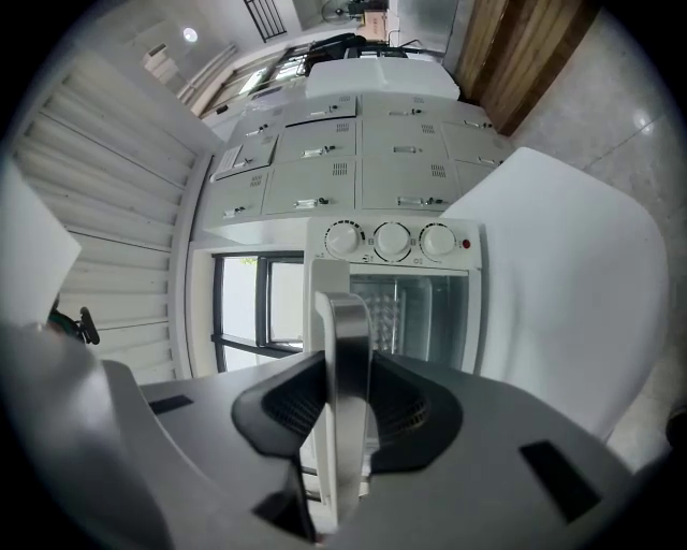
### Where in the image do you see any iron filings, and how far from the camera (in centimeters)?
I can't tell, because I don't see any iron filings.

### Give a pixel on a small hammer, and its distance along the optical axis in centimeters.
I can't see the small hammer here.

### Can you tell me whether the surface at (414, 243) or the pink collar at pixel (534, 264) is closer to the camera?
I don't see a pink collar.

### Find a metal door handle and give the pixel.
(346, 376)

